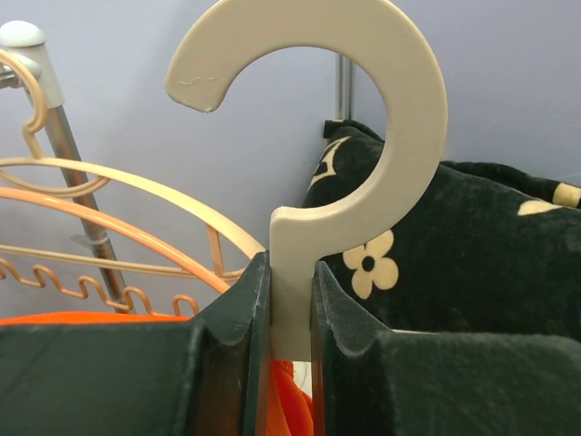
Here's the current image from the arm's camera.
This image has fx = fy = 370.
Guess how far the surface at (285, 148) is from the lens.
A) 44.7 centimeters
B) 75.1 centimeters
B) 75.1 centimeters
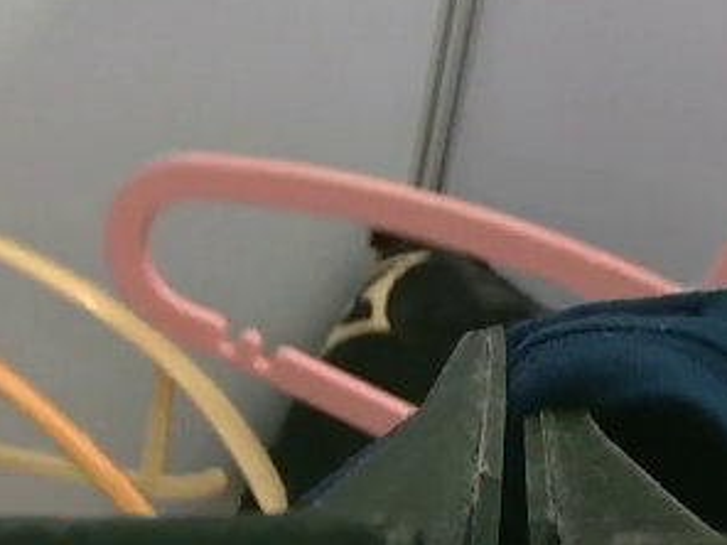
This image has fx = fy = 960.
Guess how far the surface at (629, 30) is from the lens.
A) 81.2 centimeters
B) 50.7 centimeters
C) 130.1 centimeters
A) 81.2 centimeters
